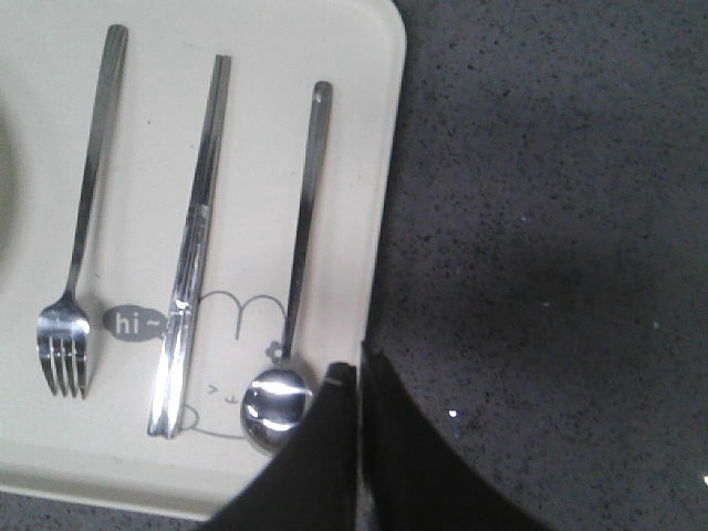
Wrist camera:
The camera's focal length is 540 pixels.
Of point (420, 506) and point (398, 277), which one is farther from the camera? -> As for point (398, 277) and point (420, 506), the farther away is point (398, 277).
Checking: how far is point (587, 285) from my camera right now? A rough figure will do. -> The distance between the lens and point (587, 285) is 265 mm.
If I drew a straight line from point (666, 358) to point (360, 233), how long would it be? A rough figure will do. -> The 3D distance between point (666, 358) and point (360, 233) comes to 158 mm.
Determine the distance from point (398, 277) to point (45, 148). A rough figure will do. -> Going straight from point (398, 277) to point (45, 148) covers 186 mm.
Estimate depth: point (360, 233). A rough figure will do. -> Along the camera's viewing axis, point (360, 233) is 267 mm out.
What's the depth to point (666, 358)? A rough figure will do. -> The estimated depth of point (666, 358) from the camera is 263 mm.
